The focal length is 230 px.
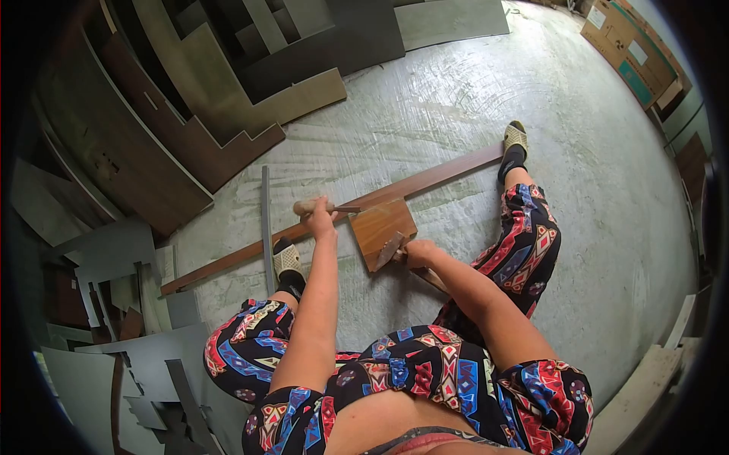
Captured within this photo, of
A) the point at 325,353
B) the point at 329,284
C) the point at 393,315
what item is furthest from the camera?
the point at 393,315

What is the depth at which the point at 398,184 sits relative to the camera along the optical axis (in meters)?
0.698

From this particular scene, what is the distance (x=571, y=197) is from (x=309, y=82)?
106.7 centimetres

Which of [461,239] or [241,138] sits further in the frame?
[241,138]

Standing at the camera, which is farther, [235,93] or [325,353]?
[235,93]

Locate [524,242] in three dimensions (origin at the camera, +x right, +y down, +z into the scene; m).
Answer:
(0.268, 0.044, 0.328)

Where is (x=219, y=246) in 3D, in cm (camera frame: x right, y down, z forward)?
(-54.8, 11.3, 74.8)

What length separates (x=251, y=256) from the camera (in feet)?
2.376

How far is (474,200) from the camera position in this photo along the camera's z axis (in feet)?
2.185

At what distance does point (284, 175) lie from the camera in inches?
30.37

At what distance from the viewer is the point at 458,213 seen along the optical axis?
0.661 m

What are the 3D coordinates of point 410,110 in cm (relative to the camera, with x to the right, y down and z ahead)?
(15.9, -37.8, 76.5)

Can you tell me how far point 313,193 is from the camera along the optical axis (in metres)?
0.735

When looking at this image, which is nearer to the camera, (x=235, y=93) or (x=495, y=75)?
(x=235, y=93)

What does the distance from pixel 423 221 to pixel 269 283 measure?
1.647ft

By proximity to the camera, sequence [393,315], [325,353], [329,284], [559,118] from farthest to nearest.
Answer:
[559,118] > [393,315] > [329,284] > [325,353]

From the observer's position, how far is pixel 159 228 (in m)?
0.813

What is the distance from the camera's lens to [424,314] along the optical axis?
60.9cm

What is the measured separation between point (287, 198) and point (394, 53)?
2.447 feet

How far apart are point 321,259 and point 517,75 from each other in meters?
1.136

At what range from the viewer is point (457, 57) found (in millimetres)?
818

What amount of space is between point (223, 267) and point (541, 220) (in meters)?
0.949

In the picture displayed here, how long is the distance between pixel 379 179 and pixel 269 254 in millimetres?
413
